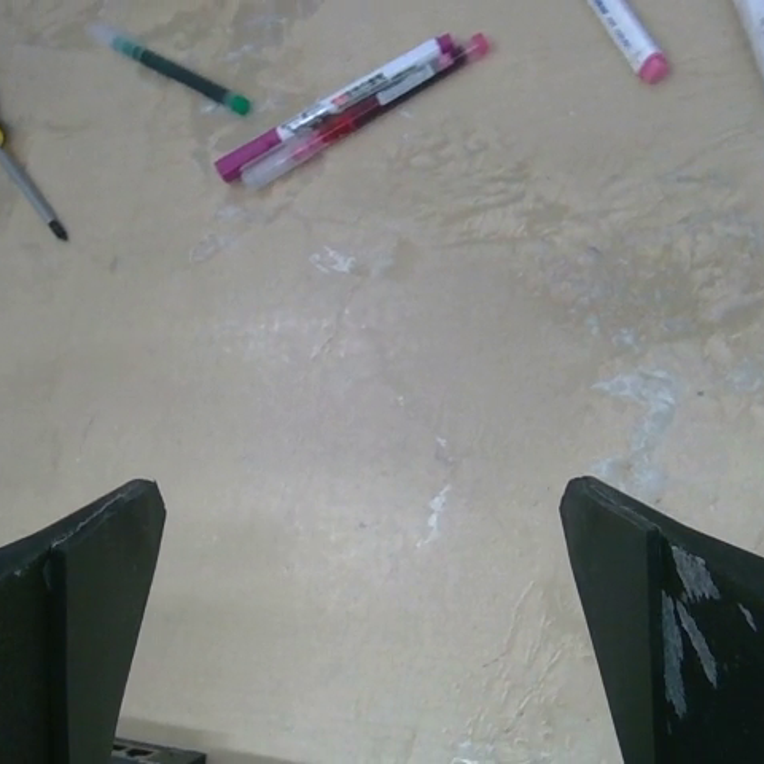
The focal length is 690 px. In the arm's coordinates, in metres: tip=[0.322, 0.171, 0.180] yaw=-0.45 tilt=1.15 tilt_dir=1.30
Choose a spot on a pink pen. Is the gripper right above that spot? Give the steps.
Pink pen: at (430, 48)
Going straight down, the gripper lands at: (508, 559)
Error right in the image ≈ -0.018 m
Error up in the image ≈ 0.244 m
Image right, in the arm's axes = (cos(yaw), sin(yaw)) = (cos(-0.45), sin(-0.45)) = (0.900, -0.435)
Image up, in the arm's axes = (-sin(yaw), cos(yaw)) = (0.435, 0.900)
Move = error right × image right + error up × image up = -0.018 × (0.900, -0.435) + 0.244 × (0.435, 0.900) = (0.090, 0.227) m
Target = tip + move = (0.322, 0.171) + (0.090, 0.227) = (0.412, 0.398) m
Length of the move = √(0.090² + 0.227²) = 0.244 m
Lined up (within 0.02 m)? 0.244 ≥ 0.02, so no
